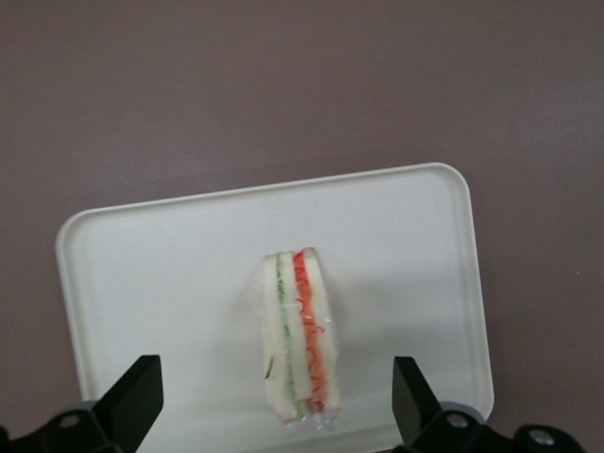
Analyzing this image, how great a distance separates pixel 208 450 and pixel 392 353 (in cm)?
19.5

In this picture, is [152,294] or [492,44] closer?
[152,294]

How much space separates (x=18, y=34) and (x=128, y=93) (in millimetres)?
103

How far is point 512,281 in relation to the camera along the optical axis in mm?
383

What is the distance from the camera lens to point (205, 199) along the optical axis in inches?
14.21

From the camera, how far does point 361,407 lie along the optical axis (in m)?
0.372

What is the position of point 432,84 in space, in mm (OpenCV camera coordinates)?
(125, -136, 377)

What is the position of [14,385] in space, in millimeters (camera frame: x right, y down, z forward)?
(-257, 143, 352)

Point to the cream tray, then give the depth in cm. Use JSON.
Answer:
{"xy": [165, 282], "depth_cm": 35.8}

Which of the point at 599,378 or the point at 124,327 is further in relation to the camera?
the point at 599,378

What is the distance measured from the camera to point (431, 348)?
1.233ft

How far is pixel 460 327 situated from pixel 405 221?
0.118m

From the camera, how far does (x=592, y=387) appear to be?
1.276ft

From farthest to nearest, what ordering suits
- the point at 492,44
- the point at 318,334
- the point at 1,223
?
the point at 492,44 > the point at 1,223 > the point at 318,334

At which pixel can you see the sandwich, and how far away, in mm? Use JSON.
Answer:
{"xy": [299, 337], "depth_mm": 306}

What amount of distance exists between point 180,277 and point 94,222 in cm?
9.0

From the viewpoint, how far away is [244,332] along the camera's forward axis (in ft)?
1.193

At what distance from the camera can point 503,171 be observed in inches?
15.04

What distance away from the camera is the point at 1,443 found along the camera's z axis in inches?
3.99
